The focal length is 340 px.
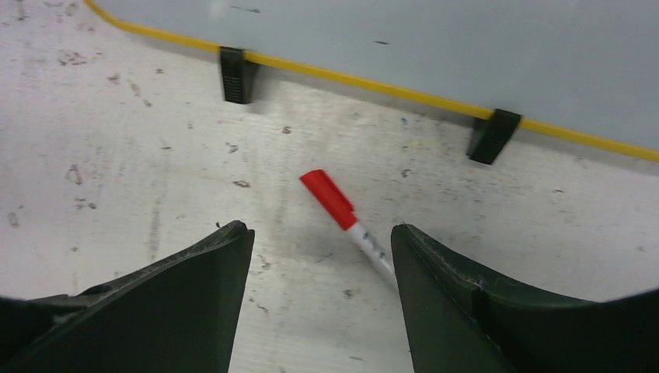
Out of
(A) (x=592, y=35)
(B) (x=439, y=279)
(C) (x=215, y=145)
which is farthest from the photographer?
(C) (x=215, y=145)

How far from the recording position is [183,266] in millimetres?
88

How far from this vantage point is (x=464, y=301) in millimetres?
72

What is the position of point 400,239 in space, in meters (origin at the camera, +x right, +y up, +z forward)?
(0.028, -0.021, 0.130)

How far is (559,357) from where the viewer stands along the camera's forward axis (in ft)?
0.159

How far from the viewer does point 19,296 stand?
0.793 feet

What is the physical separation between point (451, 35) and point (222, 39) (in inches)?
4.60

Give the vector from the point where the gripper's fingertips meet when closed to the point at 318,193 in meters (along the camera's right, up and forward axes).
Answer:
(-0.002, 0.014, 0.051)

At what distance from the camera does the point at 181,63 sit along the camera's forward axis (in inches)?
8.51

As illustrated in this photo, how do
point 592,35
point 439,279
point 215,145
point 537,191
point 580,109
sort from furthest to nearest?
point 215,145
point 537,191
point 580,109
point 592,35
point 439,279

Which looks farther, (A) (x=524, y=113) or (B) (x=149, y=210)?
(B) (x=149, y=210)

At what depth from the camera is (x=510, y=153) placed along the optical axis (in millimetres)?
194

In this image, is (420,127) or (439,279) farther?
(420,127)

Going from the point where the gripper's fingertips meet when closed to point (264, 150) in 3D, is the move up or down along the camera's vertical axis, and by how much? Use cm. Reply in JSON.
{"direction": "up", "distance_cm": 4.1}

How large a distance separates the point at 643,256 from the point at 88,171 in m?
0.348

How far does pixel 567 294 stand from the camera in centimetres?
19.4

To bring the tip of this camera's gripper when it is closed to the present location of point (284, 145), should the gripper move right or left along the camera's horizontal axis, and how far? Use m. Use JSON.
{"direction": "left", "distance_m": 0.023}

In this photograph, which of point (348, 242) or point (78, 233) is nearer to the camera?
point (348, 242)

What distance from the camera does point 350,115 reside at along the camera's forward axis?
0.204 metres

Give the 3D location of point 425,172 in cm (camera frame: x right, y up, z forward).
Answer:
(5.8, 0.8, 20.0)

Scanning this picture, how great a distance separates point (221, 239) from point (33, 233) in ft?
0.703

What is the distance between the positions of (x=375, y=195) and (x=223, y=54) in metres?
0.115

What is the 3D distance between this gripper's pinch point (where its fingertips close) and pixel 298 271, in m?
0.075

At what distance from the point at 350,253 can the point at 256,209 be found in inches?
2.58

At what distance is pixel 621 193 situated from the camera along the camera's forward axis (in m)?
0.187

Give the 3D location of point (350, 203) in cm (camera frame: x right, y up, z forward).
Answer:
(1.4, -1.1, 20.6)

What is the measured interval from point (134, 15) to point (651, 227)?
12.30 inches
